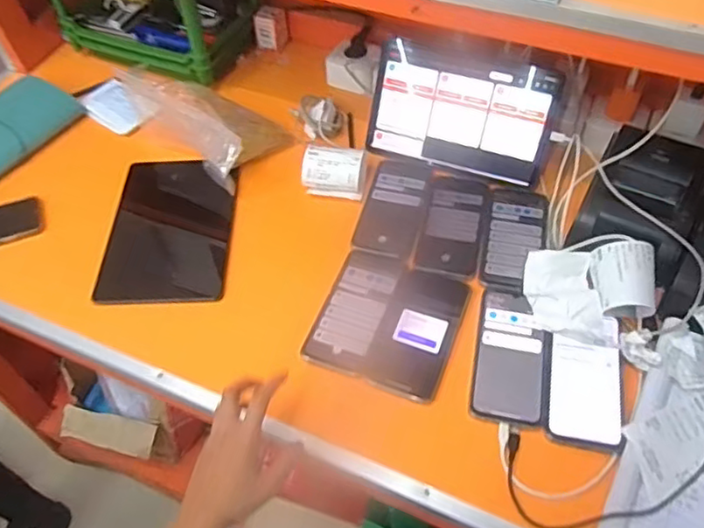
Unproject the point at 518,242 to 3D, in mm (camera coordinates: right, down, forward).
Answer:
(219, -28, 820)

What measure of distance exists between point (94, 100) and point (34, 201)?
22.3cm

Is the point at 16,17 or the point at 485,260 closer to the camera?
the point at 485,260

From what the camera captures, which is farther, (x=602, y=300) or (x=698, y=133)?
(x=698, y=133)

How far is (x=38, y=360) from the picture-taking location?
4.602 feet

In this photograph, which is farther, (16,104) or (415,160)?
(16,104)

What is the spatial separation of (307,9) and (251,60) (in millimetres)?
133

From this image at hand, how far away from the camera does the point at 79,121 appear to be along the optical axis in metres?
1.014

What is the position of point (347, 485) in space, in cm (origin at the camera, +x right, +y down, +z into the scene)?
(-0.8, 41.5, 116.3)

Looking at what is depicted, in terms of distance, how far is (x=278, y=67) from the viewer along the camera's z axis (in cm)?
112.2

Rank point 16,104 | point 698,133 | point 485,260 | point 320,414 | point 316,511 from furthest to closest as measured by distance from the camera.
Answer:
point 316,511 > point 16,104 > point 698,133 > point 485,260 > point 320,414

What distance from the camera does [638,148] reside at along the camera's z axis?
76.7 cm

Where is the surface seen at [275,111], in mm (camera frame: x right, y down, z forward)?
(-143, -284, 1157)

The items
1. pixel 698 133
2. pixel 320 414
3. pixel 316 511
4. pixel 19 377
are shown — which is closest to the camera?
pixel 320 414

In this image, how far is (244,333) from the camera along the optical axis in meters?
0.899

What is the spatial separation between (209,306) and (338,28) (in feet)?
1.784

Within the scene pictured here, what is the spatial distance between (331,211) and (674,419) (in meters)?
0.527

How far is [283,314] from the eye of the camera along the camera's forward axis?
914 millimetres

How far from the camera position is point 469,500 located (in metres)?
0.632

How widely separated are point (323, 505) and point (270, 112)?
0.755m

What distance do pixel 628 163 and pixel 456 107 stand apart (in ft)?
0.789

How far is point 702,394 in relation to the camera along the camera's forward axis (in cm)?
67.7

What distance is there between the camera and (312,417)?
0.687 m
